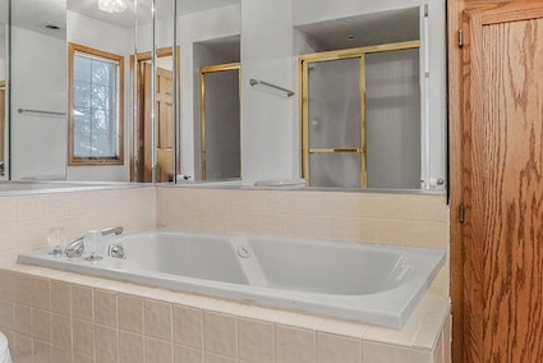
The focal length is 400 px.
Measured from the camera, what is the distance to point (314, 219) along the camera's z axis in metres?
2.05

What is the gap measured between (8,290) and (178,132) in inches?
49.6

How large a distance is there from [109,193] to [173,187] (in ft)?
1.19

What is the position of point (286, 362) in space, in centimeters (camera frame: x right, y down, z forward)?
(5, 50, 115)

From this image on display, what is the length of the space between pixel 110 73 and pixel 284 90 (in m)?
1.04

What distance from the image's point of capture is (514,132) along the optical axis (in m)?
1.19

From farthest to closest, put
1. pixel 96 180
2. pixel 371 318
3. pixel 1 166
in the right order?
pixel 96 180 > pixel 1 166 > pixel 371 318

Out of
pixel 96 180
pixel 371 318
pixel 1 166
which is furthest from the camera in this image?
pixel 96 180

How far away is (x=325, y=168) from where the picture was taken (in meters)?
2.11

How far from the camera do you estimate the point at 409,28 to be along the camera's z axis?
1.84 m

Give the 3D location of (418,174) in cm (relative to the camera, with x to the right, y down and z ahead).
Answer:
(70, -3, 182)

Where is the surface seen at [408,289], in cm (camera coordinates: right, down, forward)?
(44, 34, 125)

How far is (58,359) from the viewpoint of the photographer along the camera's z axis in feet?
5.56

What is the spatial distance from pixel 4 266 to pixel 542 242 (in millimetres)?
2103

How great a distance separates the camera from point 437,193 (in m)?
1.71

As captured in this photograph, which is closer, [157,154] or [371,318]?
[371,318]

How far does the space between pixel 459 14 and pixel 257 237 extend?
57.8 inches

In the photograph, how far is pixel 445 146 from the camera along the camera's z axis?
1661mm

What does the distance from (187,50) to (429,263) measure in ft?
6.63

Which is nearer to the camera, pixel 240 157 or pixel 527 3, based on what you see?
pixel 527 3

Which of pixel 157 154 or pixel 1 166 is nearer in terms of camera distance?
pixel 1 166

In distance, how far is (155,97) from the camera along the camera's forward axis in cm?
267

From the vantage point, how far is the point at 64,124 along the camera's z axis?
7.41 ft
